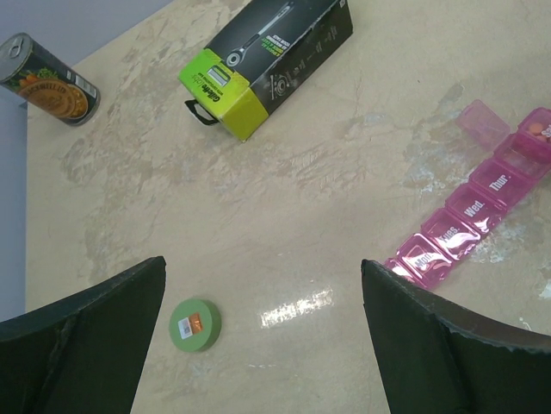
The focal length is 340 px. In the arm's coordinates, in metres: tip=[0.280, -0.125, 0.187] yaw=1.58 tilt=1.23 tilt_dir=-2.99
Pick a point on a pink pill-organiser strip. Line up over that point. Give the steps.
Pink pill-organiser strip: at (505, 177)
Spot straight below the gripper: (341, 301)
Error right in the picture ≈ 0.142 m
Error up in the picture ≈ 0.087 m
Picture right, in the arm's axes = (cos(yaw), sin(yaw)) = (cos(1.58), sin(1.58)) = (-0.009, 1.000)
Picture up, in the arm's axes = (-sin(yaw), cos(yaw)) = (-1.000, -0.009)
Move = error right × picture right + error up × picture up = 0.142 × (-0.009, 1.000) + 0.087 × (-1.000, -0.009) = (-0.088, 0.141) m
New position = tip + move = (0.280, -0.125) + (-0.088, 0.141) = (0.192, 0.016) m
Distance to move = √((-0.088)² + 0.141²) = 0.166 m
Lined up already (within 0.02 m)? 0.166 ≥ 0.02, so no
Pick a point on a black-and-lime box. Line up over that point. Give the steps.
Black-and-lime box: at (278, 40)
Spot straight below the gripper: (341, 301)
Error right in the picture ≈ -0.037 m
Error up in the picture ≈ 0.259 m
Picture right, in the arm's axes = (cos(yaw), sin(yaw)) = (cos(1.58), sin(1.58)) = (-0.009, 1.000)
Picture up, in the arm's axes = (-sin(yaw), cos(yaw)) = (-1.000, -0.009)
Move = error right × picture right + error up × picture up = -0.037 × (-0.009, 1.000) + 0.259 × (-1.000, -0.009) = (-0.259, -0.039) m
New position = tip + move = (0.280, -0.125) + (-0.259, -0.039) = (0.021, -0.164) m
Distance to move = √((-0.259)² + (-0.039)²) = 0.262 m
Lined up already (within 0.02 m)? 0.262 ≥ 0.02, so no
